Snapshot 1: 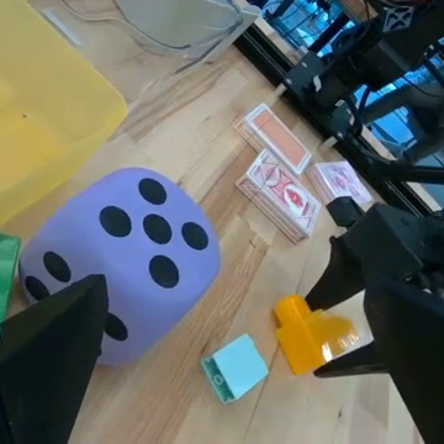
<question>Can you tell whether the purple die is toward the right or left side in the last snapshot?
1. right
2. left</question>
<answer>2.</answer>
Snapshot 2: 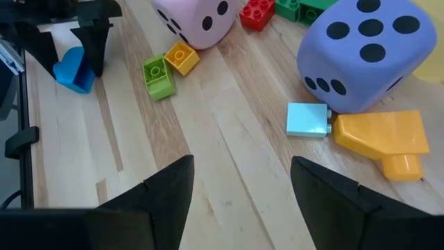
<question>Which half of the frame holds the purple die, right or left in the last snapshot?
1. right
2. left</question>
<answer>1.</answer>
